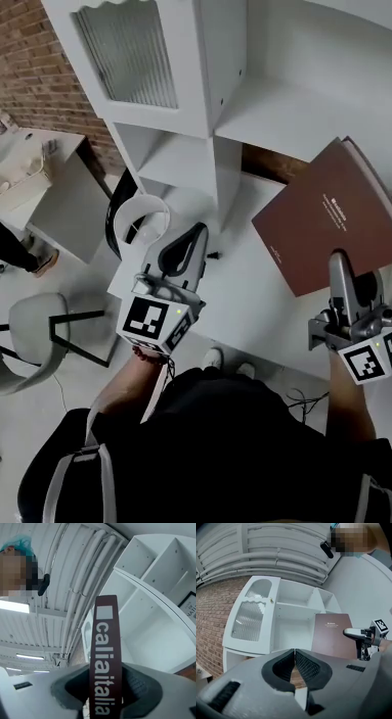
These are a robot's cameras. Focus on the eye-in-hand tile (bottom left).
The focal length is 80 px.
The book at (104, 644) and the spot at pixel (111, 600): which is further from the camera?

spot at pixel (111, 600)

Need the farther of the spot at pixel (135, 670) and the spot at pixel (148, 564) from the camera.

spot at pixel (148, 564)

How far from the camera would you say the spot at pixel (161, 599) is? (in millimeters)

188

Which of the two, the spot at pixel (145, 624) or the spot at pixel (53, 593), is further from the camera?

spot at pixel (53, 593)

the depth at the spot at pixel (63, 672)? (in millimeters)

68

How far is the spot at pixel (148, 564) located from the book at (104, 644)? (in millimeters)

720

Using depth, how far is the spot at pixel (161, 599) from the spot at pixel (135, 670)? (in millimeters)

236

